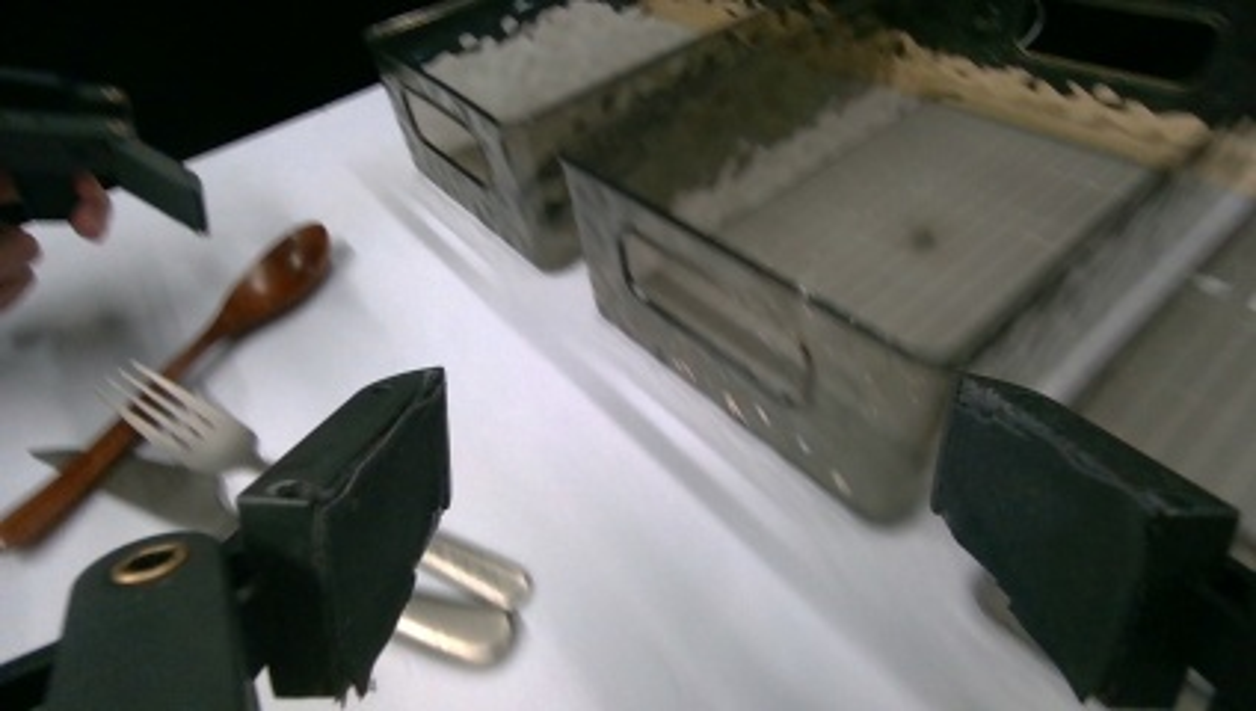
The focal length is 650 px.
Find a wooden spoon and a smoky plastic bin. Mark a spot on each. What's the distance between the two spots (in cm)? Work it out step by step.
Wooden spoon: pixel (285, 274), depth ≈ 30.9 cm
Smoky plastic bin: pixel (857, 241), depth ≈ 28.7 cm
Gap in the image plane ≈ 26.7 cm
Depth gap = 30.9 − 28.7 = 2.2 cm
Straight-line distance = √(gap in the image plane² + depth gap²) = √(26.7² + 2.2²) = 26.8 cm
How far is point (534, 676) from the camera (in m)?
0.18
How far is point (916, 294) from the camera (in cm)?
25.8
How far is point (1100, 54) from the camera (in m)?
0.30
